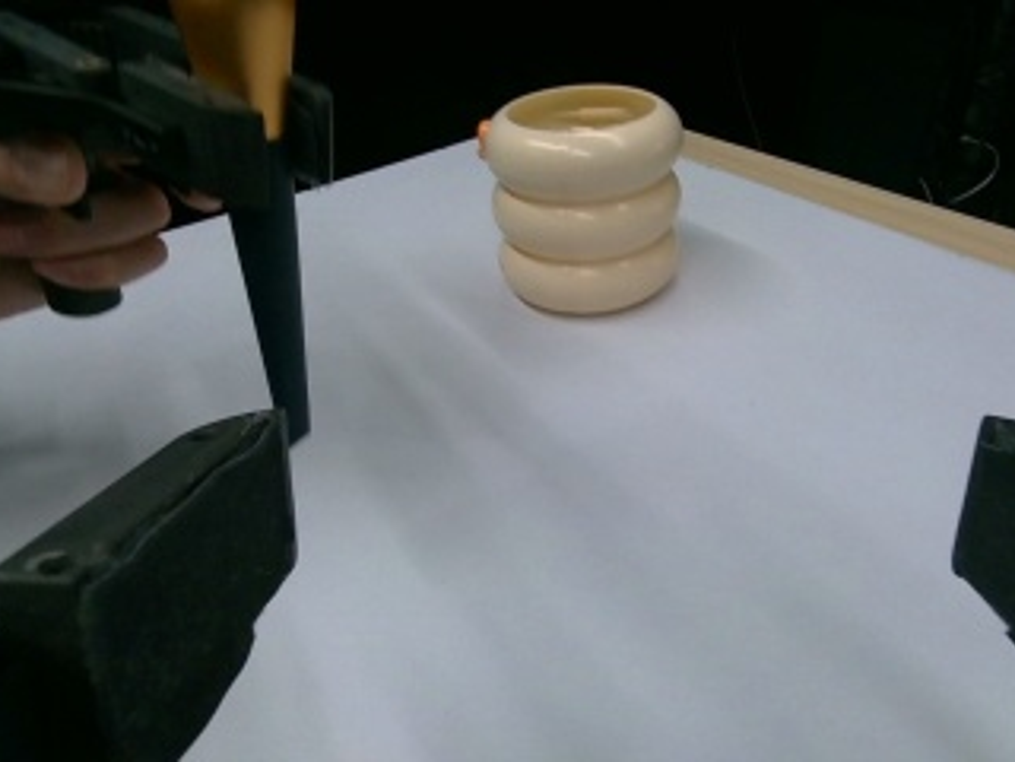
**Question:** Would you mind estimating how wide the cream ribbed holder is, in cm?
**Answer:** 9.7 centimeters.

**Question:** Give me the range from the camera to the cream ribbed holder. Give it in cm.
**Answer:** 31.7 centimeters.

